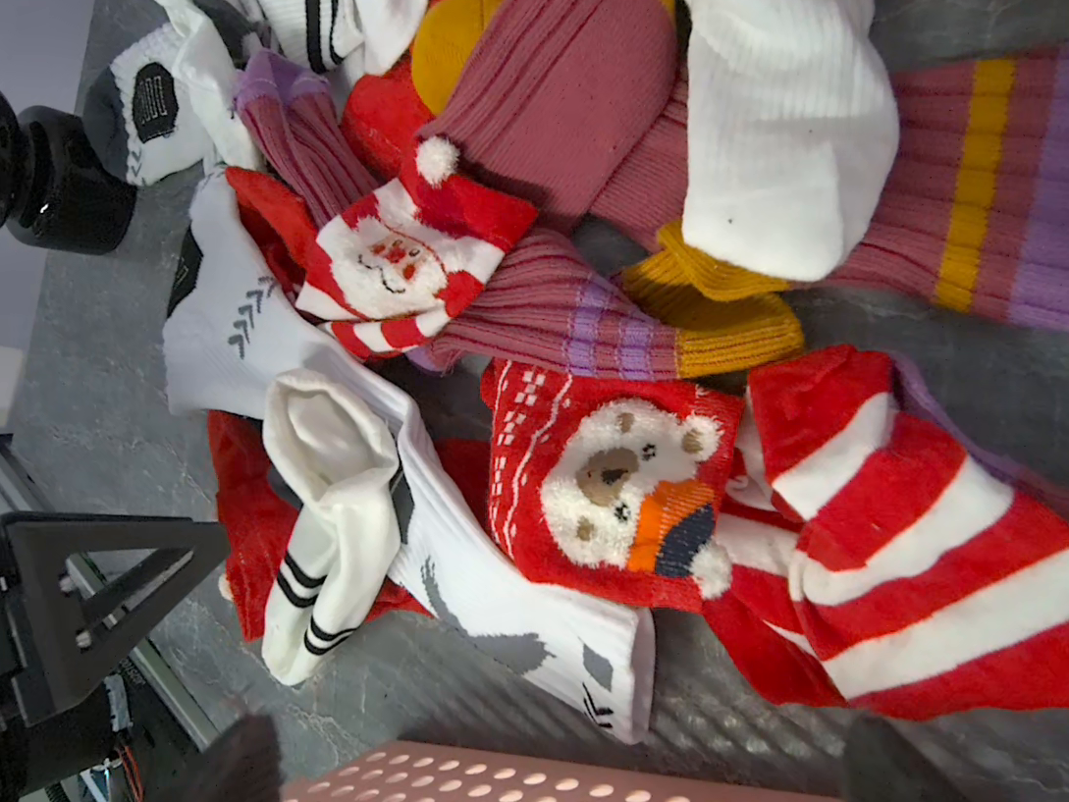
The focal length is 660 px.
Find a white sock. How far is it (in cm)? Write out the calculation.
Position in the image: (794, 129)
Endpoints: (689, 89), (884, 69)
Span in pixels = sqrt((884 - 689)**2 + (89 - 69)**2) = 196 px
Physical span ~ 5.8 cm
Depth = focal length * physical span / span in pixels = 660 * 5.8 / 196 = 19.5 cm
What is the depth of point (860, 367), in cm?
18.4
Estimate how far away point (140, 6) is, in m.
0.48
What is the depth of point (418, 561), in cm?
29.2
